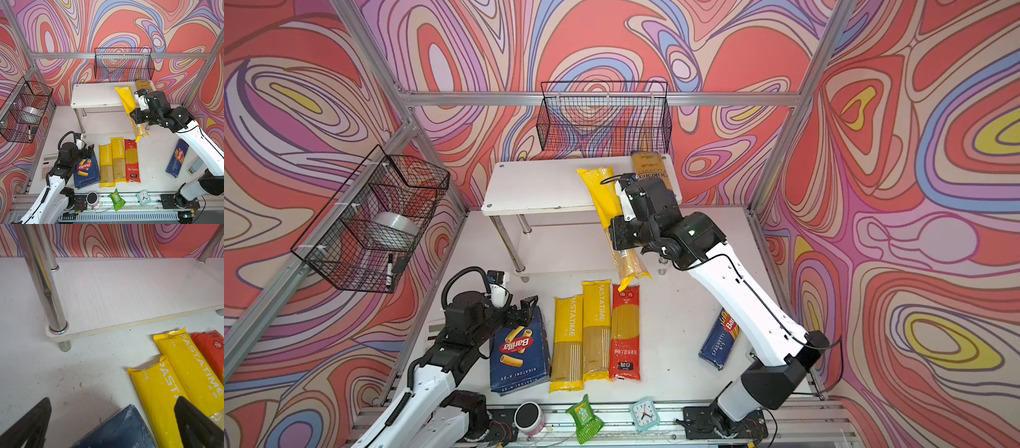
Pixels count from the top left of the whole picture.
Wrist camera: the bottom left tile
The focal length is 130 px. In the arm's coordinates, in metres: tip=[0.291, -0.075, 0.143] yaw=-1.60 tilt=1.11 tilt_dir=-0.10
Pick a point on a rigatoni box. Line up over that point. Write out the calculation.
Rigatoni box: pixel (121, 429)
Where the gripper would land: (98, 420)
Gap right in the image ≈ 0.020 m
Gap up in the image ≈ -0.012 m
Image right, in the arm's axes = (cos(yaw), sin(yaw)) = (cos(-1.60), sin(-1.60)) = (-0.029, -1.000)
Image up, in the arm's axes = (-sin(yaw), cos(yaw)) = (1.000, -0.029)
Move = gap right · image right + gap up · image up = 0.020 · (-0.029, -1.000) + (-0.012) · (1.000, -0.029) = (-0.013, -0.020) m
New position = tip + move = (0.291, -0.075) + (-0.013, -0.020) = (0.278, -0.095) m
Distance to move = √((-0.013)² + (-0.020)²) = 0.024 m
Lined up to begin with (within 0.02 m)? 0.024 ≥ 0.02, so no
